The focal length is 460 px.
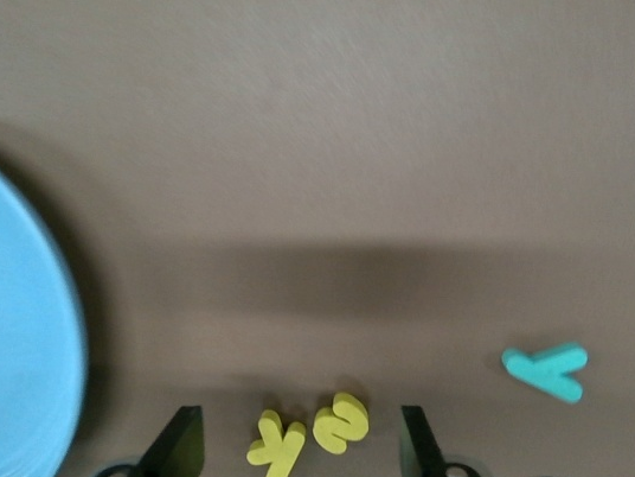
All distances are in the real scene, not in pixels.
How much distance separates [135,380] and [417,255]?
13.7 cm

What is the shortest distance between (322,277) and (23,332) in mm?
134

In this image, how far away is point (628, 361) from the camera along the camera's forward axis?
0.187 m

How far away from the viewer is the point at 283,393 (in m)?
0.203

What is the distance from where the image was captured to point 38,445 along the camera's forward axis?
0.652ft

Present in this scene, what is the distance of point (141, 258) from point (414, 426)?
0.130m

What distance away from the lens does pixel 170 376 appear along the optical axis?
0.205 m

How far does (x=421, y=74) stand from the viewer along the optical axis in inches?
6.99

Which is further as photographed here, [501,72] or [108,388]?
[108,388]

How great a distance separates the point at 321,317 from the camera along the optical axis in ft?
0.643

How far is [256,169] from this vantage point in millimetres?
188

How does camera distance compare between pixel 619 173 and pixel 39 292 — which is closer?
pixel 619 173

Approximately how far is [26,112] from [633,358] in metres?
0.273

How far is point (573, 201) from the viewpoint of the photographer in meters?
0.180

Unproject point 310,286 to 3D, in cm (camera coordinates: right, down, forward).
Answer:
(-0.3, 2.0, 19.4)

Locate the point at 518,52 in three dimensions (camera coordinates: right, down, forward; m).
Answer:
(0.076, -0.070, 0.173)

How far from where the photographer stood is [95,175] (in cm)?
19.4

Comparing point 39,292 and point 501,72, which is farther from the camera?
point 39,292

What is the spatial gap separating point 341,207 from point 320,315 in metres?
0.047

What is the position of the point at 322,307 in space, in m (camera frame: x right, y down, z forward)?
(0.002, 0.030, 0.195)

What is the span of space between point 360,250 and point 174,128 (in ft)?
0.297
